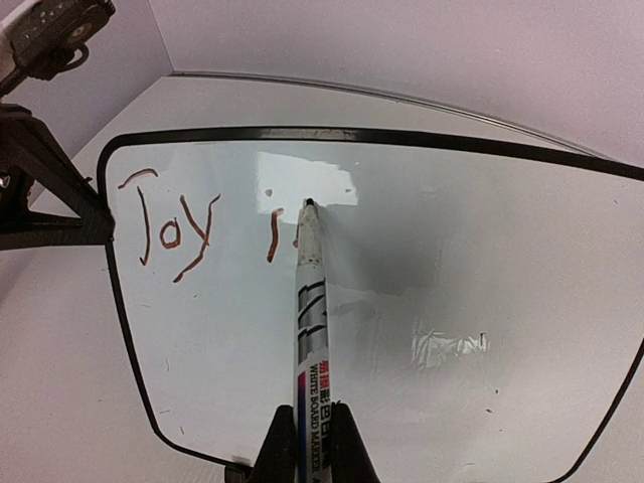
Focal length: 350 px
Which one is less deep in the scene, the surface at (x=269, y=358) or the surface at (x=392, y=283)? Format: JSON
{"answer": "surface at (x=392, y=283)"}
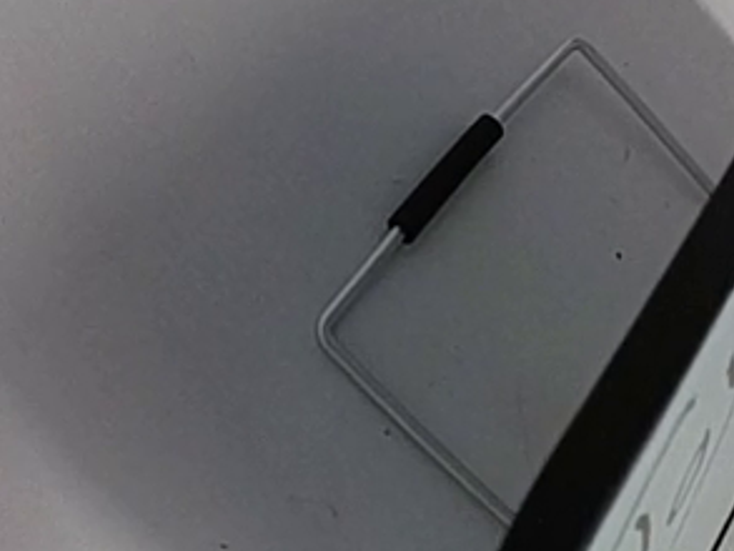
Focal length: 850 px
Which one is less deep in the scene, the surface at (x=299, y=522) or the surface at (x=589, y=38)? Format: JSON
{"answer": "surface at (x=299, y=522)"}
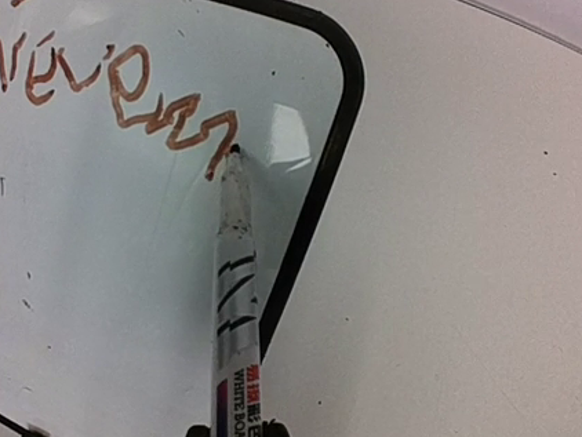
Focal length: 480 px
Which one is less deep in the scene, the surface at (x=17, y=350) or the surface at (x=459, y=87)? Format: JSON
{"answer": "surface at (x=17, y=350)"}
